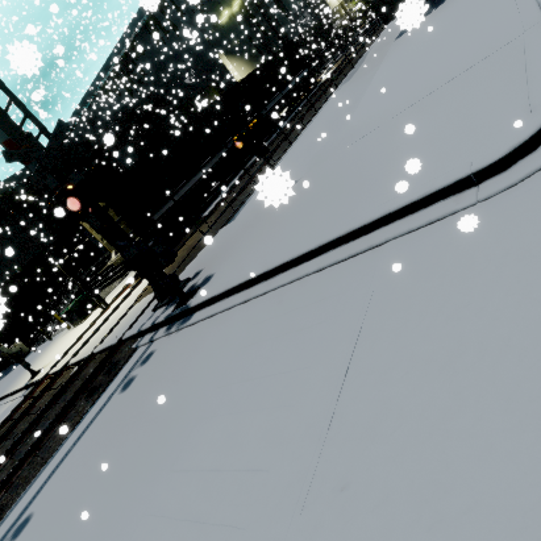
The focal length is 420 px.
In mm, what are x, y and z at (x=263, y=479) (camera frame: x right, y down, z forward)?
(-72, 2098, 4073)

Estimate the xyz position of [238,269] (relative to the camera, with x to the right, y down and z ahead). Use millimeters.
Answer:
(-747, -5, 9630)

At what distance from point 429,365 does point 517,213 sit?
7.16 feet

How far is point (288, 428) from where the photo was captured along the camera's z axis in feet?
14.7

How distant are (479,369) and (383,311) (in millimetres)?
1632

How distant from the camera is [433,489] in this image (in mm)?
2929

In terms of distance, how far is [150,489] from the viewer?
526cm

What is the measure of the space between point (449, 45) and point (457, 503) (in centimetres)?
1378

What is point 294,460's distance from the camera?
4.02 m

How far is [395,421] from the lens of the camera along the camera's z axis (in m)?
3.61

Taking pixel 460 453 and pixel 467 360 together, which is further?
pixel 467 360

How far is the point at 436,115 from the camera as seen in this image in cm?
880

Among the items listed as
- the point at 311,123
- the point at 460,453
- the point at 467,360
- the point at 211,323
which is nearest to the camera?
the point at 460,453

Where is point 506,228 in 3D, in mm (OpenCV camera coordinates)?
(2550, -439, 4819)

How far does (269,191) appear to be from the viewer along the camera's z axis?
5.02 feet

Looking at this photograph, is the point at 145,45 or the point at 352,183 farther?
the point at 145,45

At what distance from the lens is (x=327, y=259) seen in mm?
7194

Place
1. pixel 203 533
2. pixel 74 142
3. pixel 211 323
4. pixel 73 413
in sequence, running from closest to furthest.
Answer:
pixel 203 533 < pixel 211 323 < pixel 73 413 < pixel 74 142

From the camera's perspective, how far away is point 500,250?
4565mm

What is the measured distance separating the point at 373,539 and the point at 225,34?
49438 millimetres

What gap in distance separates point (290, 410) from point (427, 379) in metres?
1.61

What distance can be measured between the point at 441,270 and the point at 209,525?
373 cm
